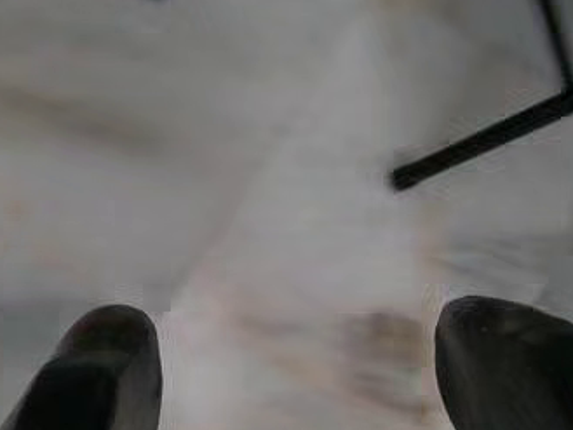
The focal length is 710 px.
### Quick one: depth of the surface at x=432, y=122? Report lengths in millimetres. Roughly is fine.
805 mm

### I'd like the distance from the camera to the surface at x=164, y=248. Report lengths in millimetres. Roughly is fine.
677 mm

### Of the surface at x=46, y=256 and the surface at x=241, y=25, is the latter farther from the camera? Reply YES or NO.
YES

